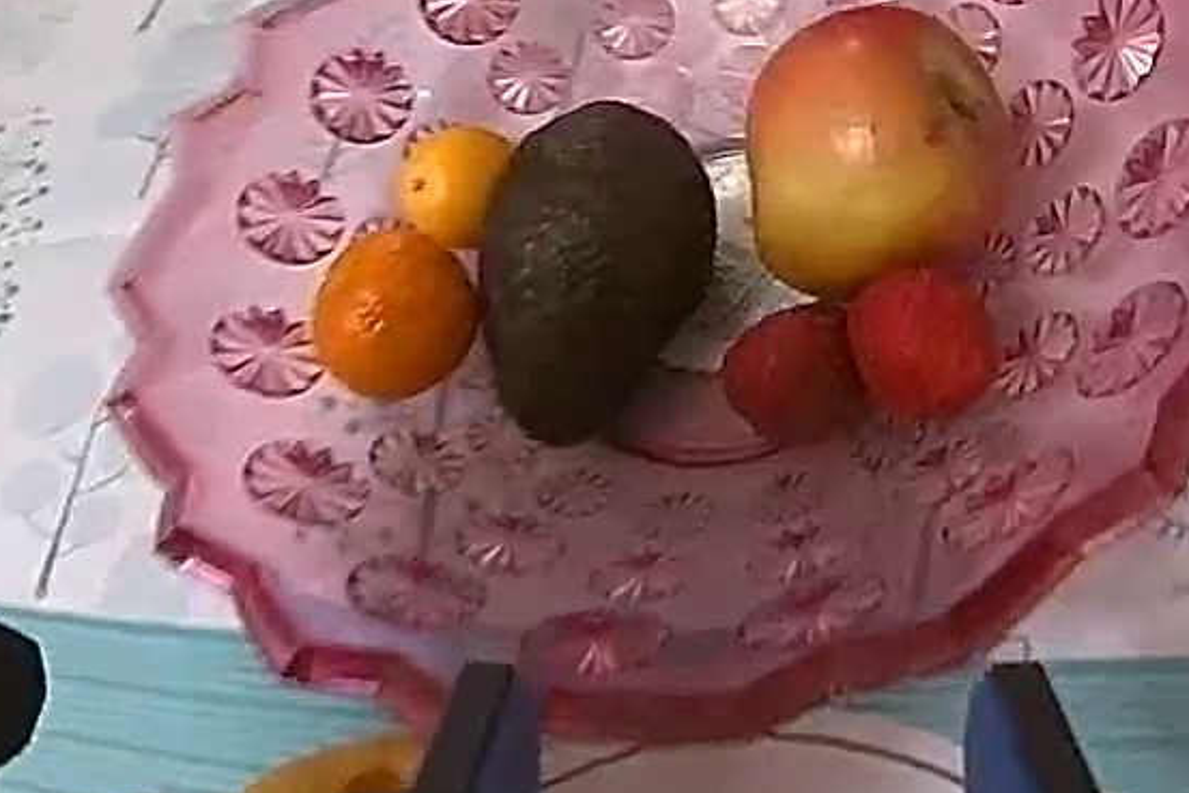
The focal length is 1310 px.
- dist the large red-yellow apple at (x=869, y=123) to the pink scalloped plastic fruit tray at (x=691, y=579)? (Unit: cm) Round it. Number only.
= 10
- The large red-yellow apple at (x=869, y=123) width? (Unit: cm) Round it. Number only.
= 6
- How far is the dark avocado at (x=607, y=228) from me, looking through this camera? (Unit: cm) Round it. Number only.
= 29
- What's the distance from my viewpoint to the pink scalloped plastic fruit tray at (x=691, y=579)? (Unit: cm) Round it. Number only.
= 27
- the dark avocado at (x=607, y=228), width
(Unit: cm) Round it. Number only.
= 5
